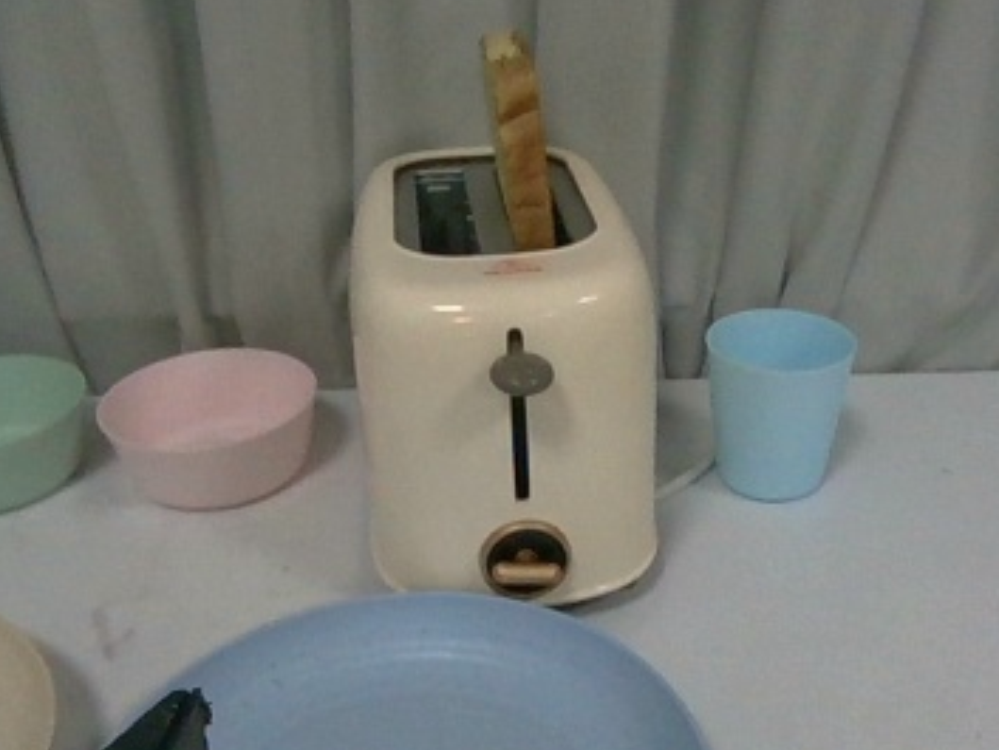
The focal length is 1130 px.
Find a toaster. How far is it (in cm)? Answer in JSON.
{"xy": [502, 358], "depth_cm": 43.6}
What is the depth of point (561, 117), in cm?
59.6
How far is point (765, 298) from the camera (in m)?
0.673
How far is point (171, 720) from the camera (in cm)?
9.2
